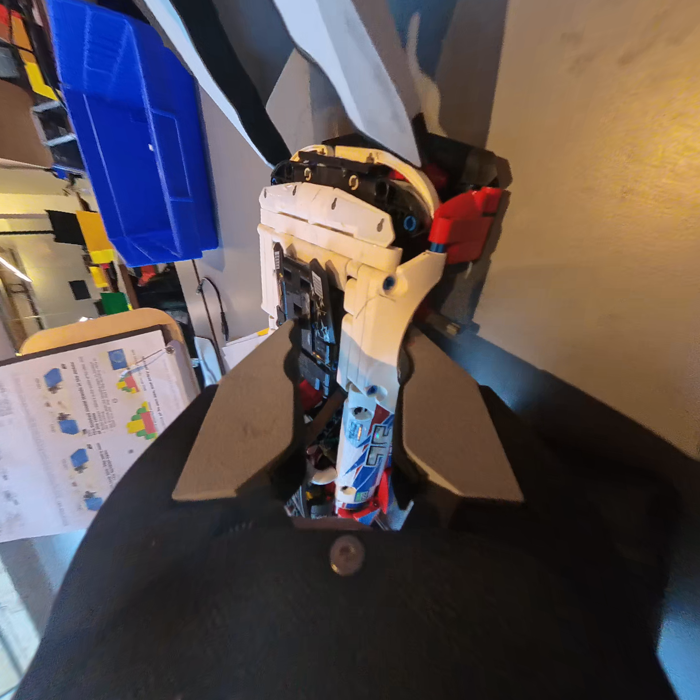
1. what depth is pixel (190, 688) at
37 millimeters
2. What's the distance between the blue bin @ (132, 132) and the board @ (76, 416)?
464 millimeters
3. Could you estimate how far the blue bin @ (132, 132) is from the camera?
474 millimeters
